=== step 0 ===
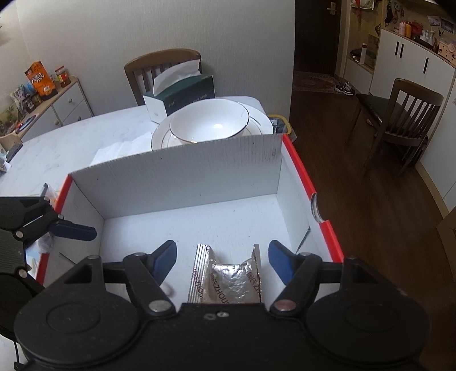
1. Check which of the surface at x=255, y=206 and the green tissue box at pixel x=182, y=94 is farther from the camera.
the green tissue box at pixel x=182, y=94
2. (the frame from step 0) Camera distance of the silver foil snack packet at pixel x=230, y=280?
approx. 190 mm
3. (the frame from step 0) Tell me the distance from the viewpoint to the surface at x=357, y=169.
approx. 1303 mm
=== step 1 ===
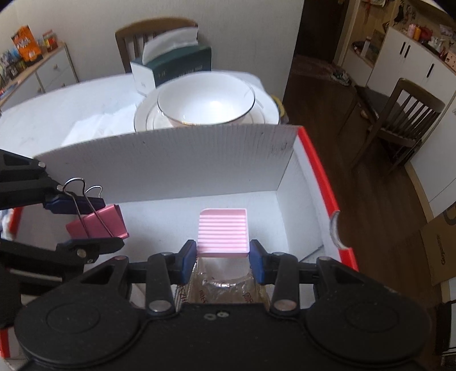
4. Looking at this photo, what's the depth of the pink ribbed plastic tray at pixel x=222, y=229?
approx. 160 mm
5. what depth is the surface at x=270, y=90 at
approx. 1154 mm
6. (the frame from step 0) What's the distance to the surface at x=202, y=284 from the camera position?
approx. 203 mm
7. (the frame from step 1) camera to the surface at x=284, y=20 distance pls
approx. 756 mm
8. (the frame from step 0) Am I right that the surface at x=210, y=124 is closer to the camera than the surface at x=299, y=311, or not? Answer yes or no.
no
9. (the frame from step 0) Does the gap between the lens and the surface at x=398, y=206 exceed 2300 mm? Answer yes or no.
no
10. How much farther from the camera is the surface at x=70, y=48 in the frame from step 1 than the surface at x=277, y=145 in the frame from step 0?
522 mm
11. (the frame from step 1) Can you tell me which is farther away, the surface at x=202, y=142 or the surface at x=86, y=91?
the surface at x=86, y=91
